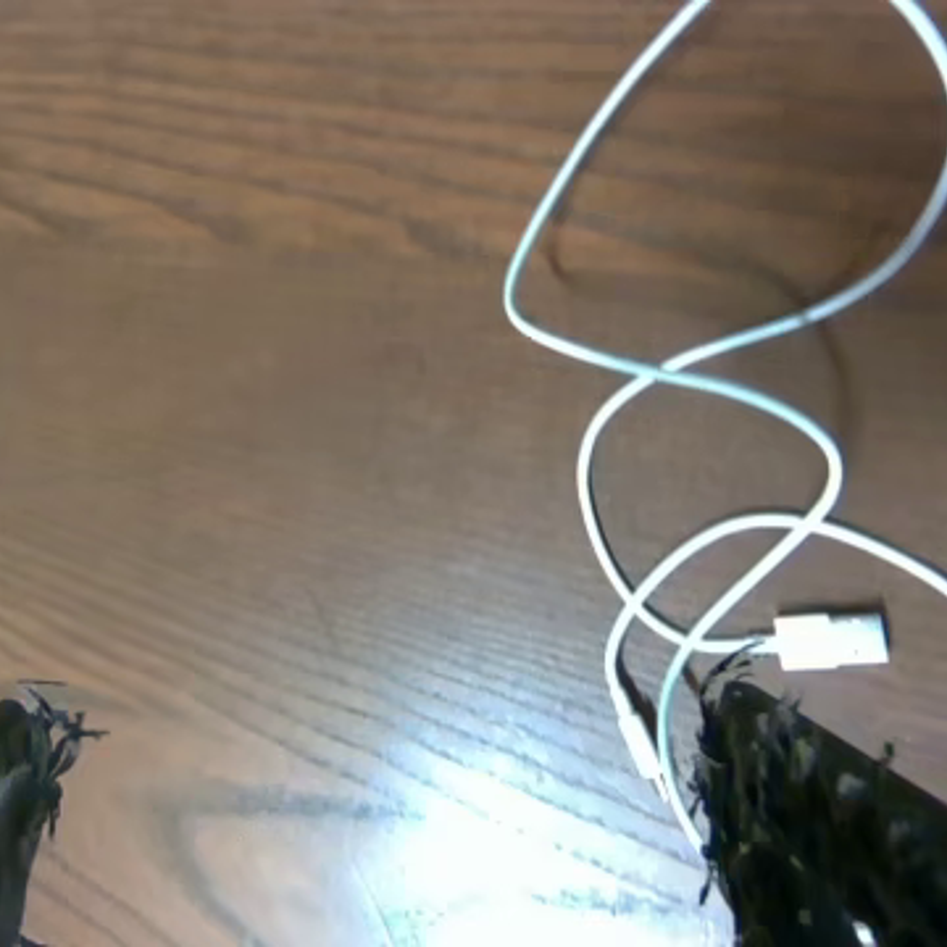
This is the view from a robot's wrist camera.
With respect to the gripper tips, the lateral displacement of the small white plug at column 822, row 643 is 4.9 inches right.
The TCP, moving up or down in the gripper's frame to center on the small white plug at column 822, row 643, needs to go 2.6 inches down.
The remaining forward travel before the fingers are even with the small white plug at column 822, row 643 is 4.6 inches.
